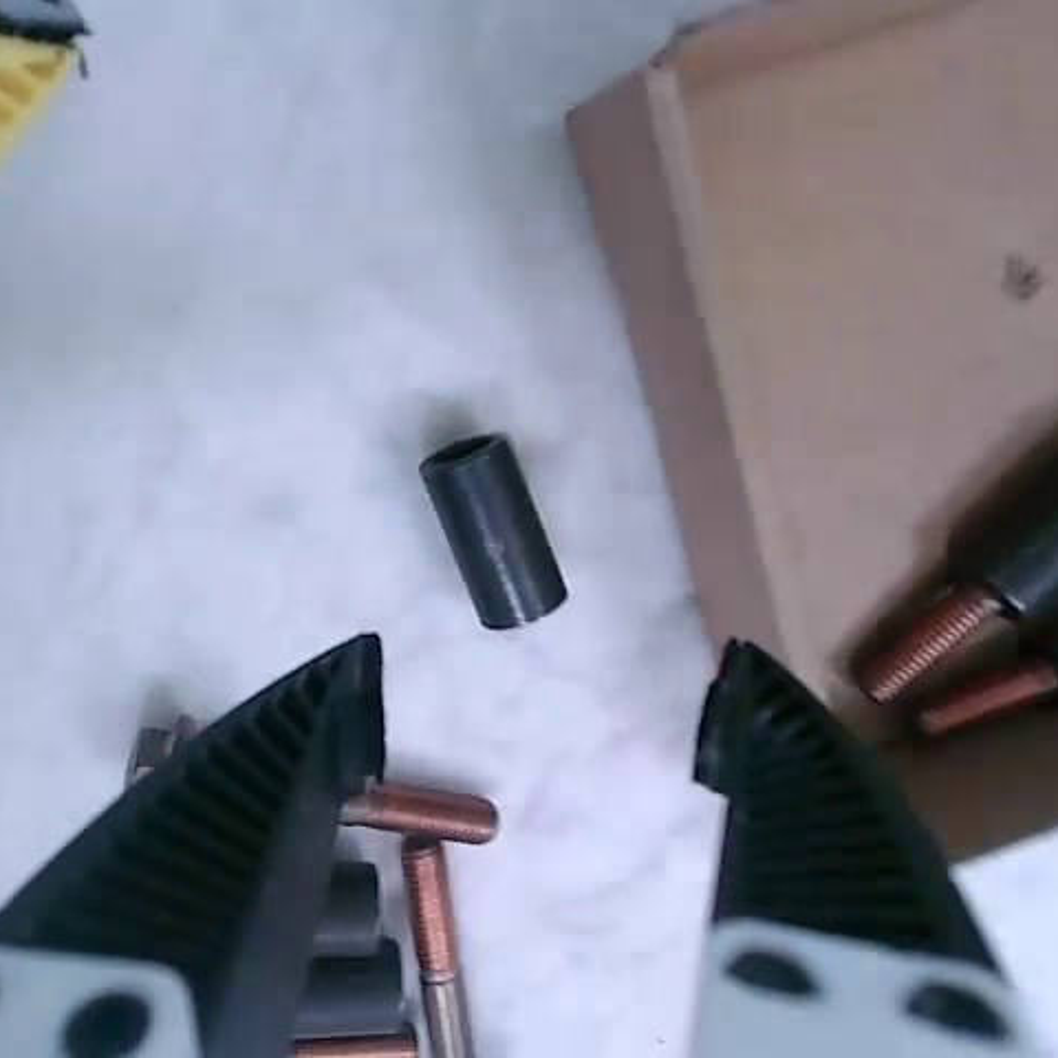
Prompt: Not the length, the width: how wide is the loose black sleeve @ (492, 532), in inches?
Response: 0.7

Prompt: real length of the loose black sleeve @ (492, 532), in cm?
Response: 3.6

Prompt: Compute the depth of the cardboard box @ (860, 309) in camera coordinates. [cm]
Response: 19.8

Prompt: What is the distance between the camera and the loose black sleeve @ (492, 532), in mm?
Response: 178

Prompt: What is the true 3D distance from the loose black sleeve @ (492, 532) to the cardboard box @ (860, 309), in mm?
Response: 88

